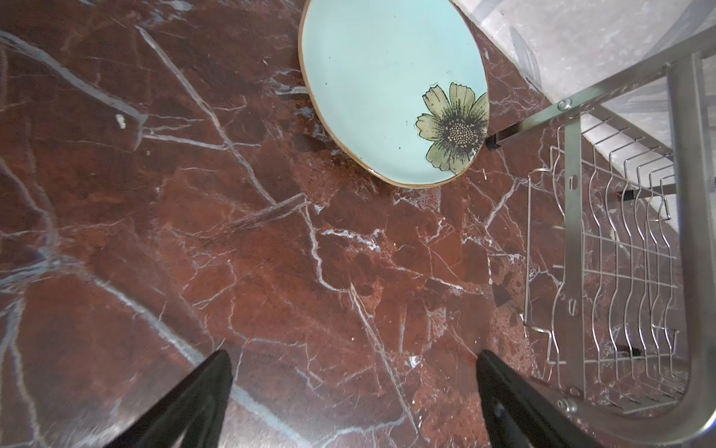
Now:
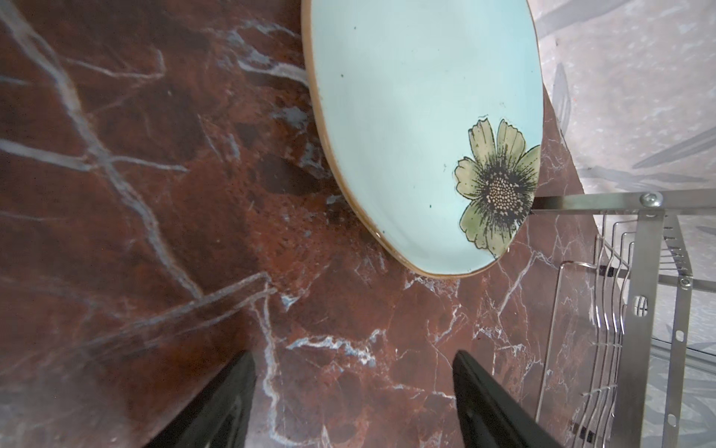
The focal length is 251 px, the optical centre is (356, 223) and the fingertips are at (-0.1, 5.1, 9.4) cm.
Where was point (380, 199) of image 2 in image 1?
[362, 148]
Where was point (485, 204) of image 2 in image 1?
[447, 142]
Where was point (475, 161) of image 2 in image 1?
[433, 115]
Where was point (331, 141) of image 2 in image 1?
[323, 116]
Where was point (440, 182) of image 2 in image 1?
[405, 132]
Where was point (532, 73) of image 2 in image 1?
[468, 45]
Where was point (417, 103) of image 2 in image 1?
[379, 87]
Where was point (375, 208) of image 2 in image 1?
[360, 153]
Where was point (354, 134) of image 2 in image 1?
[337, 112]
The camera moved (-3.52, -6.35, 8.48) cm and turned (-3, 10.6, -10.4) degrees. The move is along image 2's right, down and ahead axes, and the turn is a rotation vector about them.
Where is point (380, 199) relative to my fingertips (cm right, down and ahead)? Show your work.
In image 1: (362, 148)
Lens distortion: small, but non-square pixels can throw off triangulation
Estimated depth ≈ 11.9 cm
Right of the camera = (x - centre x) · depth / focal length = (380 - 356) · 11.9 / 251 = 1.1 cm
Down from the camera = (y - centre y) · depth / focal length = (199 - 223) · 11.9 / 251 = -1.1 cm
From the fingertips = (right, down, depth) - fingertips = (1.1, -1.1, 11.9) - (-0.1, 5.1, 9.4) = (1.2, -6.2, 2.5) cm
Between the fingers? no
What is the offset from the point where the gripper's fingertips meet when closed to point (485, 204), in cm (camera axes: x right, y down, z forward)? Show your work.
In image 1: (447, 142)
Lens distortion: small
With the camera's turn undone = (447, 142) rotated by (3, -10.6, 10.4) degrees = (412, 145)
Shift in x = 412 - 485 = -73 px
Pixels from centre = 412 - 356 = 56 px
Depth = (focal length · move right - pixels from centre · move ahead) / shift = (251 · (-3.52) - 56 · 8.48) / (-73) = (-883.52 - 474.88) / (-73) = -1358.4 / (-73) = 18.6 cm
Right of the camera = (x - centre x) · depth / focal length = (485 - 356) · 18.6 / 251 = 9.6 cm
Down from the camera = (y - centre y) · depth / focal length = (204 - 223) · 18.6 / 251 = -1.4 cm
From the fingertips = (right, down, depth) - fingertips = (9.6, -1.4, 18.6) - (-0.1, 5.1, 9.4) = (9.7, -6.5, 9.2) cm
Between the fingers? no
